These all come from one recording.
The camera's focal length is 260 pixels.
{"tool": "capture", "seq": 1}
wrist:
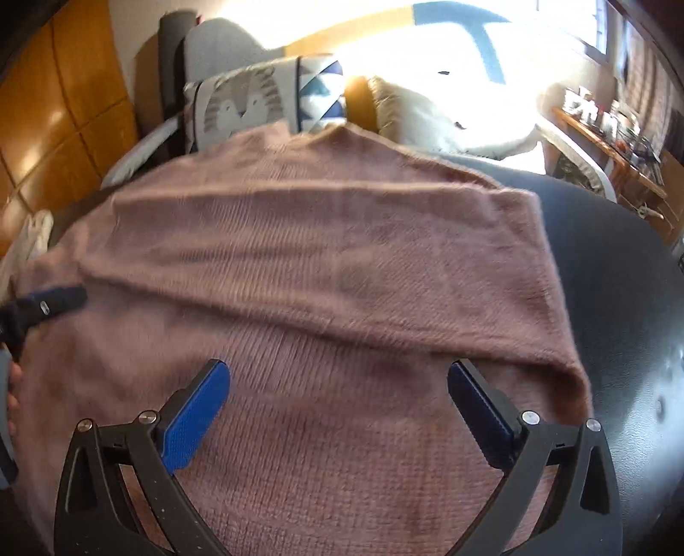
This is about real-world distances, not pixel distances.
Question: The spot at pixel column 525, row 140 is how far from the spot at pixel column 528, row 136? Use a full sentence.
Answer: From the spot at pixel column 528, row 136 to the spot at pixel column 525, row 140 it is 1.9 centimetres.

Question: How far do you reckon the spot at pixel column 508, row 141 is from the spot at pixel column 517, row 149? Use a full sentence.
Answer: As the crow flies, the spot at pixel column 508, row 141 to the spot at pixel column 517, row 149 is 4.0 centimetres.

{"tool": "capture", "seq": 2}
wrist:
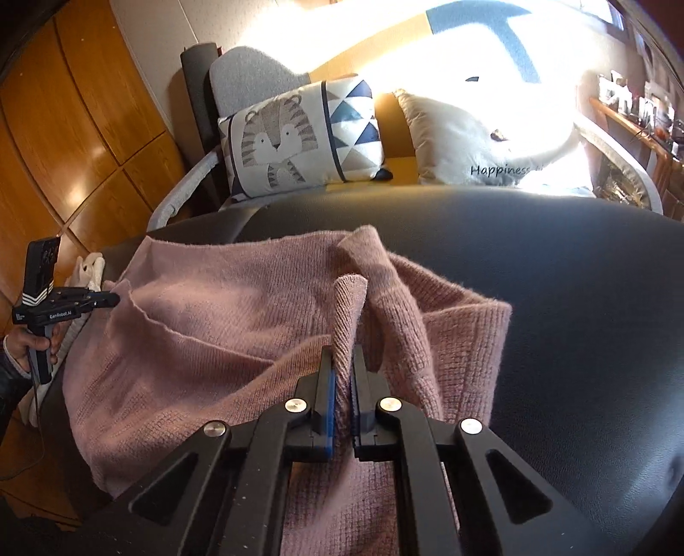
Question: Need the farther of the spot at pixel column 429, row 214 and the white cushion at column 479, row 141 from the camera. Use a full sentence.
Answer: Ranking the spot at pixel column 429, row 214 and the white cushion at column 479, row 141 by depth, the farther comes out as the white cushion at column 479, row 141.

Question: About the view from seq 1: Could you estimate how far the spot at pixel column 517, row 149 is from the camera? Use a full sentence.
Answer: From the look of it, the spot at pixel column 517, row 149 is 53.2 centimetres from the camera.

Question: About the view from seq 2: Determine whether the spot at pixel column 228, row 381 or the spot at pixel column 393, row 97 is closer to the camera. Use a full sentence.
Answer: Between the spot at pixel column 393, row 97 and the spot at pixel column 228, row 381, the nearer to the camera turns out to be the spot at pixel column 228, row 381.

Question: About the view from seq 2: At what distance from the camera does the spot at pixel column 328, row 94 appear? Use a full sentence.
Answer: Looking through the camera, the spot at pixel column 328, row 94 is about 57.9 centimetres away.

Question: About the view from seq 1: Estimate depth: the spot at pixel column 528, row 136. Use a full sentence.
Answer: The picture puts the spot at pixel column 528, row 136 at a depth of 50.6 centimetres.

